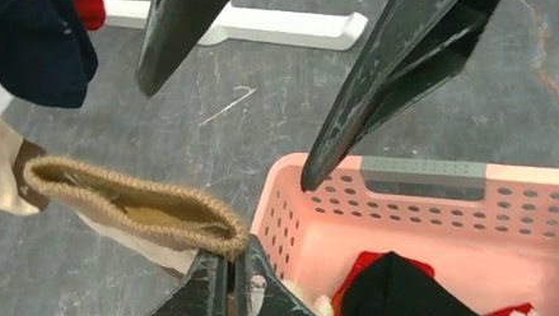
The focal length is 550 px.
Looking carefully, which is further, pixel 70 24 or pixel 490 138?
pixel 490 138

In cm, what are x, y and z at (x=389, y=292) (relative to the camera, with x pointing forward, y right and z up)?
(38.8, 7.6, -9.4)

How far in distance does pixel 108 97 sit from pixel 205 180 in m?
0.192

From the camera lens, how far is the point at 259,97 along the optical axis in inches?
22.09

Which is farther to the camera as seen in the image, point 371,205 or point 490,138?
point 490,138

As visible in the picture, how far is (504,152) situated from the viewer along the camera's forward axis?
1.482ft

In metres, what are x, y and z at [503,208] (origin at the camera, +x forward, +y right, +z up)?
(0.374, 0.147, -0.034)

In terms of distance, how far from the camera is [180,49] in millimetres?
199

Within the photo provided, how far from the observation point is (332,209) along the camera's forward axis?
0.433m

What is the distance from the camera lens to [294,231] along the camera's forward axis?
0.435 metres

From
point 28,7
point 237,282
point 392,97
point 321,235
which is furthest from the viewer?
point 321,235

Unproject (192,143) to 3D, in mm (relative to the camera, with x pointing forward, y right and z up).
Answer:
(552, -88, 14)

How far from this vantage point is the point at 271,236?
15.59 inches

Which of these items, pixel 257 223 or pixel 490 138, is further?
pixel 490 138

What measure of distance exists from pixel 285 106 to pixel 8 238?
31.8 cm

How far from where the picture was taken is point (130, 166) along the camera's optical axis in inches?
22.00

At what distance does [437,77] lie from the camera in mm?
197

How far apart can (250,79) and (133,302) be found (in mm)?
255

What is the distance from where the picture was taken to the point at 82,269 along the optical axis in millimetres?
502

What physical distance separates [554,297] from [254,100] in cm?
31.9

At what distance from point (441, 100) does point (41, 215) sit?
0.409 m

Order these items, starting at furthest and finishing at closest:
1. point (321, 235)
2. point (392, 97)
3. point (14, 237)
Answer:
point (14, 237) > point (321, 235) > point (392, 97)

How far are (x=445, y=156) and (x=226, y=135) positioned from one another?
0.679 feet
